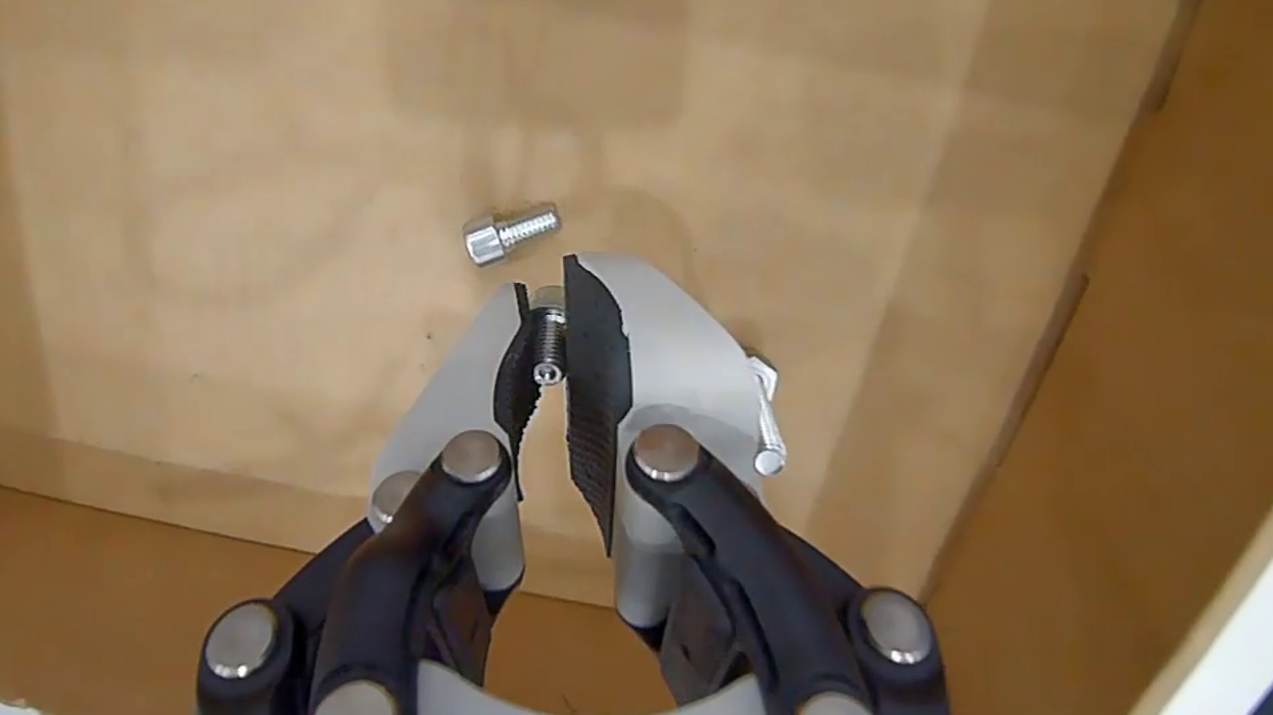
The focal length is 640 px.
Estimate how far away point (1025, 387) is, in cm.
15.8
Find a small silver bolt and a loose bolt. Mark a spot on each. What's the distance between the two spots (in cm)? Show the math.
Small silver bolt: at (545, 336), depth ≈ 12.4 cm
Loose bolt: at (511, 236), depth ≈ 14.7 cm
Offset across the image ≈ 2.4 cm
Depth offset = 14.7 - 12.4 = 2.3 cm
Total distance = √(offset across the image² + depth offset²) = √(2.4² + 2.3²) = 3.3 cm
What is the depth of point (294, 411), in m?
0.179
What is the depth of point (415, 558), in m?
0.075
